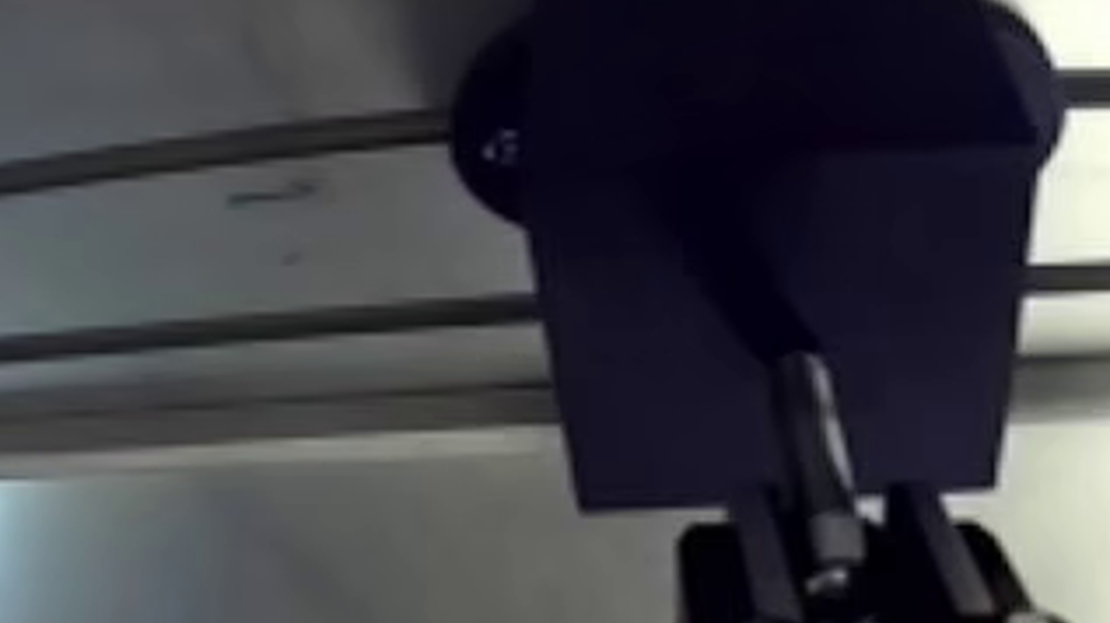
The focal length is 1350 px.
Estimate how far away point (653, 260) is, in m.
0.196
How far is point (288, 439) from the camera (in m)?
0.319
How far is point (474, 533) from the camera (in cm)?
34.2
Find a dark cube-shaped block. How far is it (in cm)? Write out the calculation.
Pixel: (765, 190)
Edges: (524, 231), (1031, 201)
Size in the image = sqrt((1031 - 524)^2 + (231 - 201)^2) = 508 px
Real size: about 7.4 cm
Depth = focal length * real size / size in the image = 1350 * 7.4 / 508 = 19.7 cm
